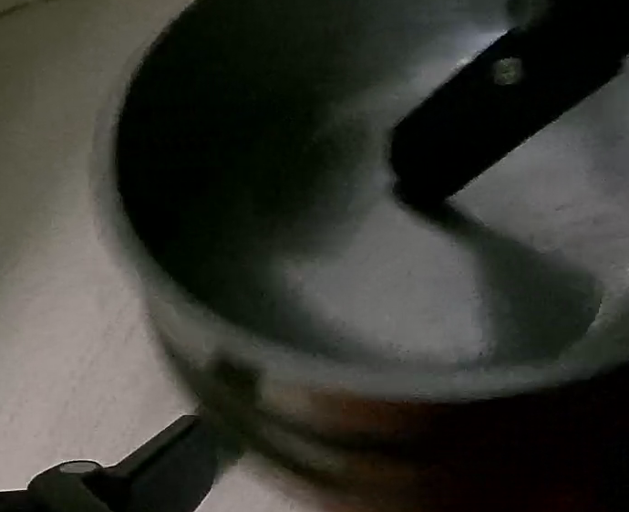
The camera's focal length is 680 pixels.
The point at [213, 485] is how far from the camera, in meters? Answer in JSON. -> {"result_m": 0.123}
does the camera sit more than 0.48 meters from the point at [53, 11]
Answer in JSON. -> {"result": false}
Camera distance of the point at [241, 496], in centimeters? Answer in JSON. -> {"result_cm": 12.3}
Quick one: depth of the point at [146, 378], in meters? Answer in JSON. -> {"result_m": 0.137}
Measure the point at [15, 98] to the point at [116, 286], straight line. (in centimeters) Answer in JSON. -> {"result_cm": 8.5}
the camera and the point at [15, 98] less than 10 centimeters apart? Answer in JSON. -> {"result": false}
